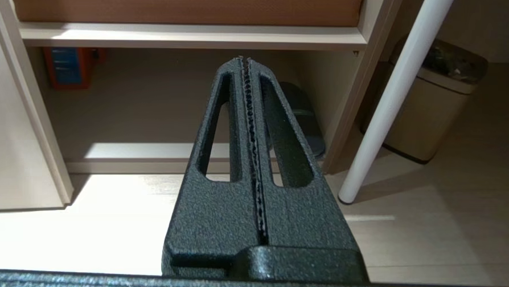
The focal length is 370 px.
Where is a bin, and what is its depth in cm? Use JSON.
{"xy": [452, 71], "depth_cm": 84.4}
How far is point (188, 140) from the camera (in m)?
0.984
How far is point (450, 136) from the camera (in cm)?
107.8
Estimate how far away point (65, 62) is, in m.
1.059
